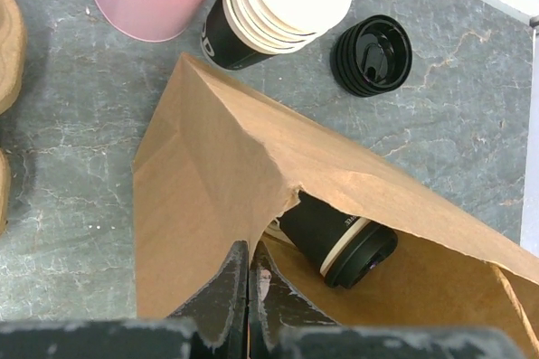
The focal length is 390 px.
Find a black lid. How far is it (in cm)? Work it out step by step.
Pixel: (371, 54)
Opposite edges: (334, 77), (409, 40)
Span in pixels = √((409 - 334)² + (77 - 40)²) = 84 px
True span ≈ 9.9 cm
Depth = focal length · true span / span in pixels = 390 · 9.9 / 84 = 46.0 cm
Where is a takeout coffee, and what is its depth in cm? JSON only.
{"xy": [268, 16], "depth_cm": 29.4}
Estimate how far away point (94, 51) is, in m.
0.376
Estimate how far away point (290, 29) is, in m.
0.301
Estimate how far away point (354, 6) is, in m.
0.516
